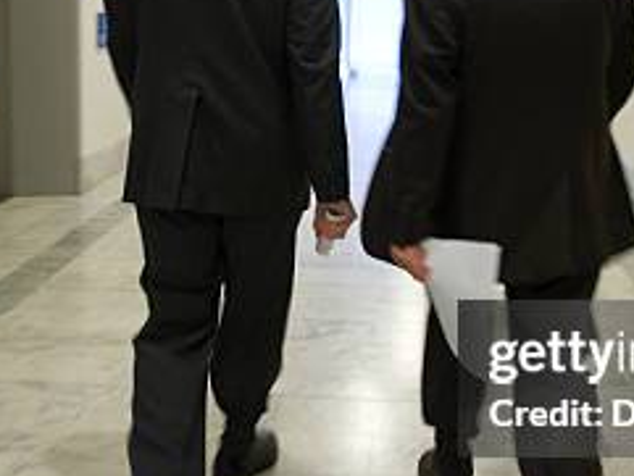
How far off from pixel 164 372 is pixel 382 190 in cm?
57

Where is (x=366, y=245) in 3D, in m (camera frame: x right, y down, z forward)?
(0.10, 0.02, 2.20)

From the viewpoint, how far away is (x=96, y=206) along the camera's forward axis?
233 inches

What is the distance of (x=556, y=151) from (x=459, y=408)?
761 mm

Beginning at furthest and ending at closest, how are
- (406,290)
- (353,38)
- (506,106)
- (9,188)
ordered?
(353,38), (9,188), (406,290), (506,106)

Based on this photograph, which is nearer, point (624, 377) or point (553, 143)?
point (553, 143)

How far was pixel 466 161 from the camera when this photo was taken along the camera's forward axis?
201cm

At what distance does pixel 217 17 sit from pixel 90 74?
4.40 meters

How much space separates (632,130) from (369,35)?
8507 millimetres

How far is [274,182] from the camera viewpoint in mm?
2132

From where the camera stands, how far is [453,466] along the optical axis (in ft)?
8.31

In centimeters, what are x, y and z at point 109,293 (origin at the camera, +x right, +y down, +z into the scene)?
(-82, 22, 424)

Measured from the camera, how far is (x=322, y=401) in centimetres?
319

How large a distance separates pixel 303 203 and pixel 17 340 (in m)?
1.78

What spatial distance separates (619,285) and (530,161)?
2.74 m

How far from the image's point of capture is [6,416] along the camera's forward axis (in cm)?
301

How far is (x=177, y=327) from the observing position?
2.18m

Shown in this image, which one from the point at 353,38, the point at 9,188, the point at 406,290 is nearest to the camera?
the point at 406,290

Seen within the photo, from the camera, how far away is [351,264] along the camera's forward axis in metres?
4.89

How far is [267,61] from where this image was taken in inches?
82.5

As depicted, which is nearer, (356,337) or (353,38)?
(356,337)

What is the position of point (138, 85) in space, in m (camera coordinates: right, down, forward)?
(-0.36, -0.31, 2.14)

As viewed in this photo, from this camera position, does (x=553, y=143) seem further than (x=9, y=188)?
No
